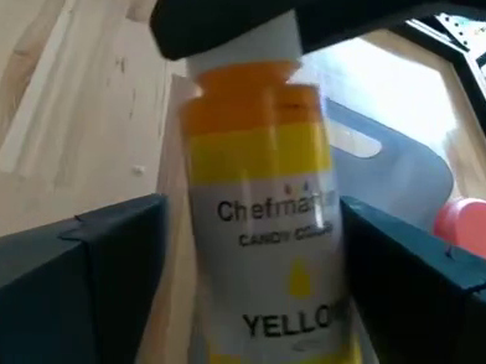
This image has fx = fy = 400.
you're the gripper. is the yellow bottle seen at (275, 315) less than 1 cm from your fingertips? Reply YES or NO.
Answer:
NO.
